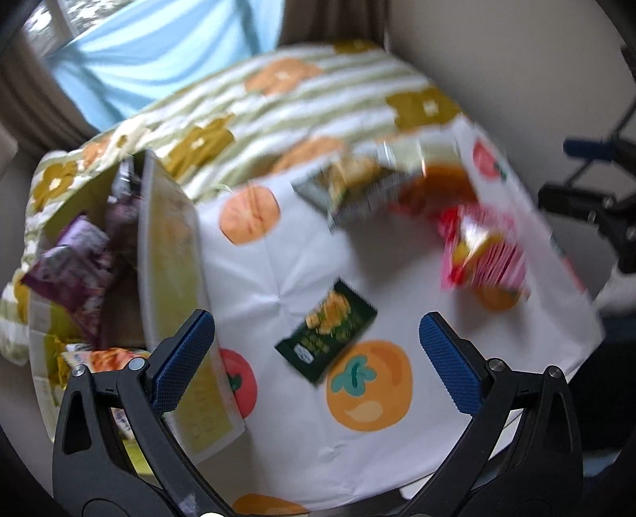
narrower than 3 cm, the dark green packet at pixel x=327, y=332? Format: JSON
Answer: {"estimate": false}
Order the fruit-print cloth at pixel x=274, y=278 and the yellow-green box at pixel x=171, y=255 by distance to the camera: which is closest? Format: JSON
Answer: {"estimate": "yellow-green box"}
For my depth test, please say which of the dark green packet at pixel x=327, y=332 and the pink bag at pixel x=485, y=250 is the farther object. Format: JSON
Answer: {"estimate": "dark green packet"}
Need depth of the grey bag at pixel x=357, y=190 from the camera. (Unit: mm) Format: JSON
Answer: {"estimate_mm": 230}
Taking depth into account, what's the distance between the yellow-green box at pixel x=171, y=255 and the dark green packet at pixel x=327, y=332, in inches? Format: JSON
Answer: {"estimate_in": 6.9}
